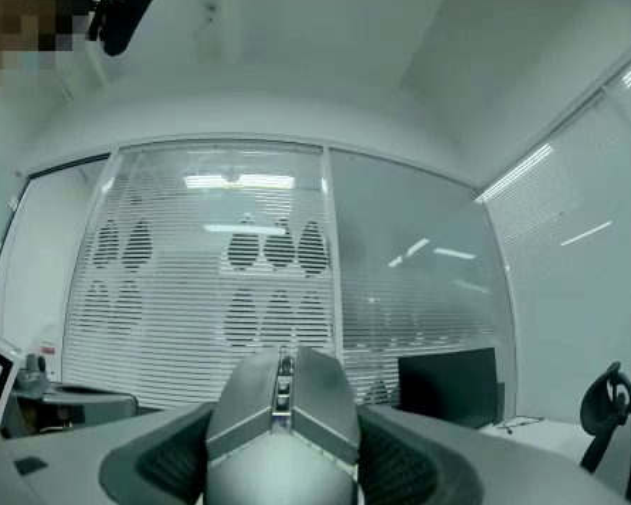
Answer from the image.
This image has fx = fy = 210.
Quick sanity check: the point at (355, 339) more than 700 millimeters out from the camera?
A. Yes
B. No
A.
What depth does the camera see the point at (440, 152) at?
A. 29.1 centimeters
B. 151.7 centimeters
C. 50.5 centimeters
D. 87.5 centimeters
B.
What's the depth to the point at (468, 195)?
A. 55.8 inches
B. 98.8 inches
A.
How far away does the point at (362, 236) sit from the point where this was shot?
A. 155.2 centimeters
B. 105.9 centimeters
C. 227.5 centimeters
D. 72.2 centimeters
B.
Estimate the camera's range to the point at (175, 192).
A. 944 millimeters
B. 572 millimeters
A.
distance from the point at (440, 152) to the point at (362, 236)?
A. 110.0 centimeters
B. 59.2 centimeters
A.
